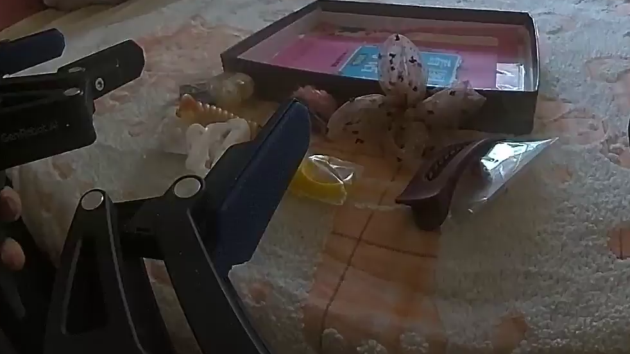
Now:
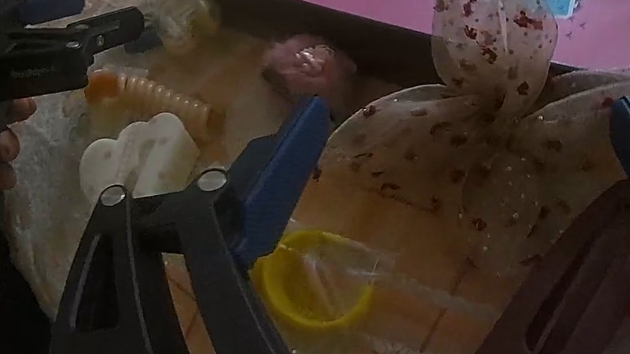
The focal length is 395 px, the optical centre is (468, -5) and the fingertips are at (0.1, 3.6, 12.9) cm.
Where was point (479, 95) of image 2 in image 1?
[397, 94]
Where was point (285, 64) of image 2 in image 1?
[306, 95]
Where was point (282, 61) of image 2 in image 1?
[304, 93]
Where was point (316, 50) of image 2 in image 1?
[320, 91]
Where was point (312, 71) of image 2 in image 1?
[320, 98]
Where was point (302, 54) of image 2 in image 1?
[315, 91]
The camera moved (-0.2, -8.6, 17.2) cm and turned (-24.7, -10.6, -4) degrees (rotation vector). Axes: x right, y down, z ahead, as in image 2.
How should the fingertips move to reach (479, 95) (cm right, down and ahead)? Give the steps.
Same point in image 1: (397, 94)
Lens distortion: small
With the camera's turn undone = (397, 94) rotated by (24.7, 10.6, 4) degrees = (472, -82)
Parallax in y = -82 − 95 = -177 px
Pixels from centre = -82 − (-5) = -77 px
Depth = (focal length × move down − pixels from centre × move ahead) ÷ parallax = (395 × (-8.6) − (-77) × 17.2) ÷ (-177) = (-3397 − (-1324.4)) ÷ (-177) = -2072.6 ÷ (-177) = 11.7 cm
Right of the camera = (x − centre x) × depth ÷ focal length = (479 − 468) × 11.7 ÷ 395 = 0.3 cm
Down from the camera = (y − centre y) × depth ÷ focal length = (95 − (-5)) × 11.7 ÷ 395 = 3.0 cm
From the fingertips = (right, down, depth) − fingertips = (0.3, 3.0, 11.7) − (0.1, 3.6, 12.9) = (0.2, -0.6, -1.2) cm
Between the fingers? yes
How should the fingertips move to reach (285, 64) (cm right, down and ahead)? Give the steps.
Same point in image 1: (306, 95)
Lens distortion: large, but it mostly cancels out here
With the camera's turn undone = (306, 95) rotated by (24.7, 10.6, 4) degrees = (388, -88)
Parallax in y = -88 − 64 = -152 px
Pixels from centre = -88 − (-5) = -83 px
Depth = (focal length × move down − pixels from centre × move ahead) ÷ parallax = (395 × (-8.6) − (-83) × 17.2) ÷ (-152) = (-3397 − (-1427.6)) ÷ (-152) = -1969.4 ÷ (-152) = 13.0 cm
Right of the camera ≈ -6.6 cm
Down from the camera ≈ 2.5 cm
From the fingertips = (right, down, depth) − fingertips = (-6.6, 2.5, 13.0) − (0.1, 3.6, 12.9) = (-6.7, -1.1, 0.1) cm
Between the fingers? no
